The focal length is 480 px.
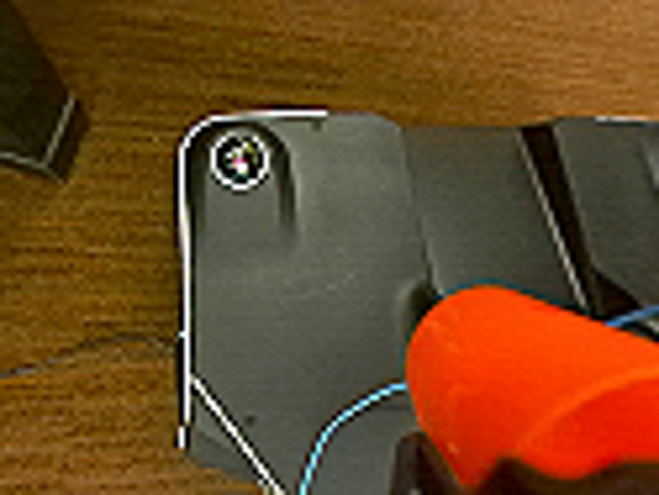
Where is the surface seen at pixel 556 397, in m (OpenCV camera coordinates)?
(0.053, 0.035, 0.109)

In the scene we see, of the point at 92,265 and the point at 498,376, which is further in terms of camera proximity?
the point at 92,265

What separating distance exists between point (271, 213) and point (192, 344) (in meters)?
0.139

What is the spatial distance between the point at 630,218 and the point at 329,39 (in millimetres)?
523

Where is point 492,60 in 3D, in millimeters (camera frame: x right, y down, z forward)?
(272, -312, 782)

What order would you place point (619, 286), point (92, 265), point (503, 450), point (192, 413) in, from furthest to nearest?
point (92, 265)
point (619, 286)
point (192, 413)
point (503, 450)

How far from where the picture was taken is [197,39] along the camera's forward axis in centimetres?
72.9

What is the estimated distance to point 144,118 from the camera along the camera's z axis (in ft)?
2.273

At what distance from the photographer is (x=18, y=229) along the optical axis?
63.0cm

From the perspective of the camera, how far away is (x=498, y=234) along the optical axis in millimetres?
536

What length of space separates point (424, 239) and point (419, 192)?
0.193 ft

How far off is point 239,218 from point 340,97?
0.365 m

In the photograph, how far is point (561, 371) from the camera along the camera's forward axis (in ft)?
0.381

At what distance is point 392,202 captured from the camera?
482 mm

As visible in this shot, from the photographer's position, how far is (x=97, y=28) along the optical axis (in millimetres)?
714

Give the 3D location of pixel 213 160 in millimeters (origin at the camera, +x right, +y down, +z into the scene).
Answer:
(-108, -81, 451)

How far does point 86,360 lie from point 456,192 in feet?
1.715

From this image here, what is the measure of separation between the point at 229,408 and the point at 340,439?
0.315 feet

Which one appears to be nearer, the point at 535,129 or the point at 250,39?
the point at 535,129

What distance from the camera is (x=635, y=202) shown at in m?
0.549

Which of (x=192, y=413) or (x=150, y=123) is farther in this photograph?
(x=150, y=123)

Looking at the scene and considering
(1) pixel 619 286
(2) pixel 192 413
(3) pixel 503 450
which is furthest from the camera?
(1) pixel 619 286

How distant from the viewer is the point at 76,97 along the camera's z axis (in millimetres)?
717
